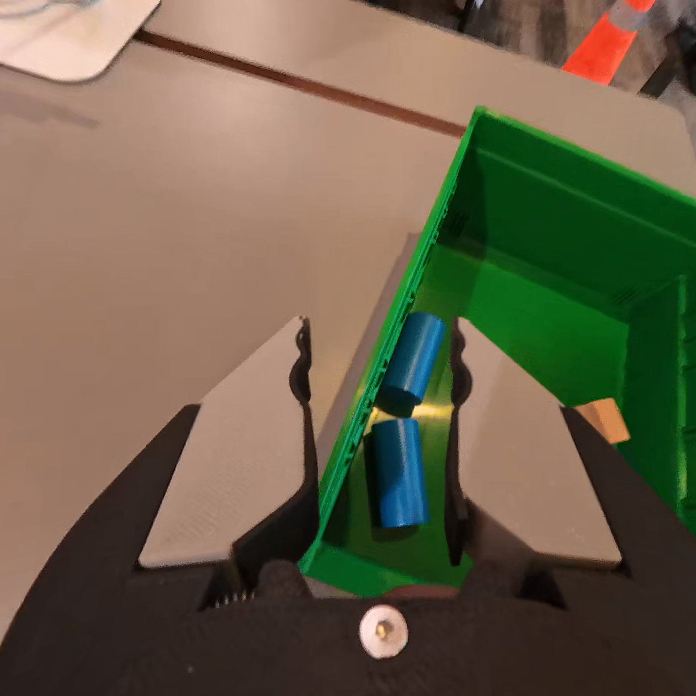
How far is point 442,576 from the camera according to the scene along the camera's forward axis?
0.765 feet

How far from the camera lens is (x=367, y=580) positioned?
186 millimetres

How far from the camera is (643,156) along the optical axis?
16.93 inches

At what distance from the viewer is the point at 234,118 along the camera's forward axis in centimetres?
36.8

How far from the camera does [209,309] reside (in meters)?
0.290

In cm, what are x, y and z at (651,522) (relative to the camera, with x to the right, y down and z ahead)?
(5.2, 3.0, 6.2)

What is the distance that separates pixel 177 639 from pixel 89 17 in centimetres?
51.9

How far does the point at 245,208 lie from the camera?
0.329 m

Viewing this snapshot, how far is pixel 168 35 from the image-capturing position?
40.0cm

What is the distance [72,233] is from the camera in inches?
11.85

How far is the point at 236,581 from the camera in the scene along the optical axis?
0.064m

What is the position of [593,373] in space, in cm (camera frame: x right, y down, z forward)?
(19.7, 2.1, 30.0)

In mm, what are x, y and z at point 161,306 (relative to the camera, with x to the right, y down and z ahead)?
(-125, -28, 286)
